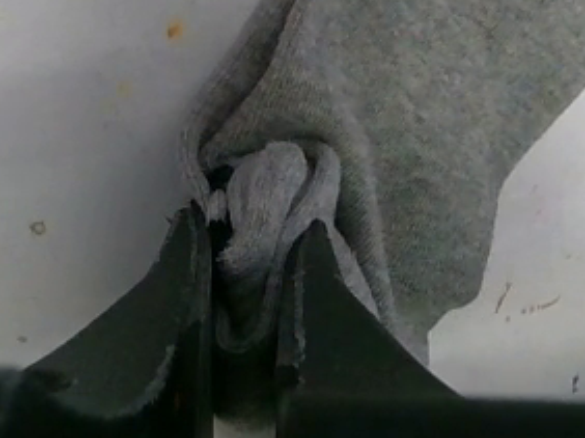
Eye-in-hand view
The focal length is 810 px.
**Question:** Depth estimate for the point at (237,293), please. Give it in inches.
**Answer:** Approximately 4.1 inches

**Question:** Depth estimate for the point at (368,84), please. Give it in inches.
**Answer:** Approximately 6.5 inches

**Question:** Depth estimate for the point at (415,223), please. Give it in inches.
**Answer:** Approximately 7.3 inches

**Question:** Depth estimate for the point at (231,42), please. Give it in inches.
**Answer:** Approximately 6.0 inches

**Question:** Depth estimate for the point at (509,241), please. Give it in inches.
**Answer:** Approximately 8.3 inches

**Question:** Depth estimate for the point at (447,167), please. Give it in inches.
**Answer:** Approximately 7.2 inches

